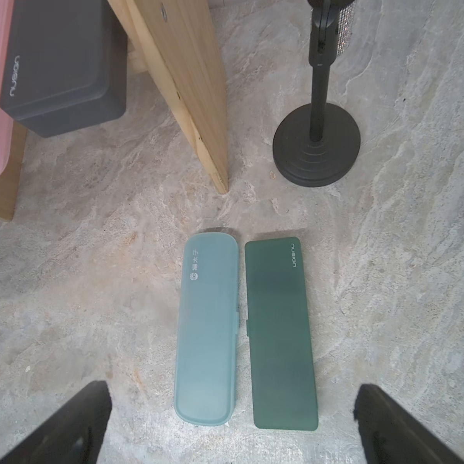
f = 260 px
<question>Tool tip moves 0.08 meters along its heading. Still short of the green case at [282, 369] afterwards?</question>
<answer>yes</answer>
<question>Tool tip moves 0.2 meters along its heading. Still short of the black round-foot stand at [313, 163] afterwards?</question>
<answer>yes</answer>
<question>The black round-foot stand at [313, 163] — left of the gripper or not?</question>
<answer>no</answer>
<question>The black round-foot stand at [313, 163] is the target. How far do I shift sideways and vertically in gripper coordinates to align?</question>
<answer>right by 0.104 meters, up by 0.025 meters</answer>
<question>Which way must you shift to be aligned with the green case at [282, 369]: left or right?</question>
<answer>right</answer>
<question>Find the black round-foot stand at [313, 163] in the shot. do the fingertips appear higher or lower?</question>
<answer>lower</answer>
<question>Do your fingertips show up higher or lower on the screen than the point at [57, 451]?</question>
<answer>higher</answer>
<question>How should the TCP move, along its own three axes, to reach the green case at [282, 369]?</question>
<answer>right by 0.056 meters, down by 0.163 meters, forward by 0.145 meters</answer>
